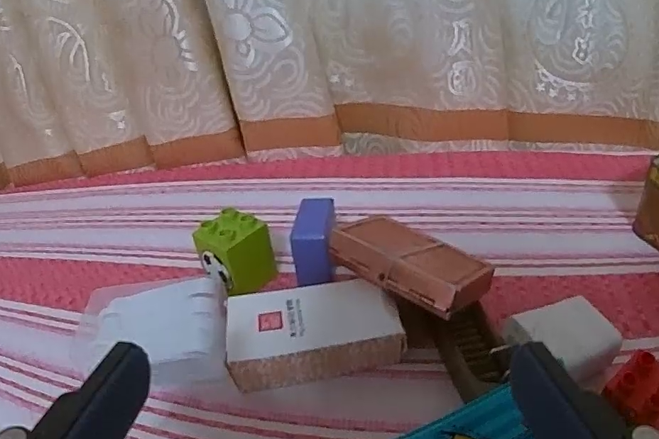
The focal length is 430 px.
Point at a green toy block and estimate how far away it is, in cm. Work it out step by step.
Position in the image: (235, 249)
Endpoints: (220, 264), (268, 227)
Apparent size = √((268 − 220)² + (264 − 227)²) = 61 px
Real size ≈ 3.3 cm
Depth = focal length × real size ÷ apparent size = 430 × 3.3 ÷ 61 = 23.3 cm
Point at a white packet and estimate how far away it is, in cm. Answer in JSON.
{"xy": [157, 330], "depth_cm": 19.3}
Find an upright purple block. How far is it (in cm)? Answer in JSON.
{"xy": [313, 240], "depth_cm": 22.3}
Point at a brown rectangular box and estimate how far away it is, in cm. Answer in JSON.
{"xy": [412, 270], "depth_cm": 18.6}
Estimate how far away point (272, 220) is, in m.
0.313
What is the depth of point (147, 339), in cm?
19.0
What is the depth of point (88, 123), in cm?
39.0
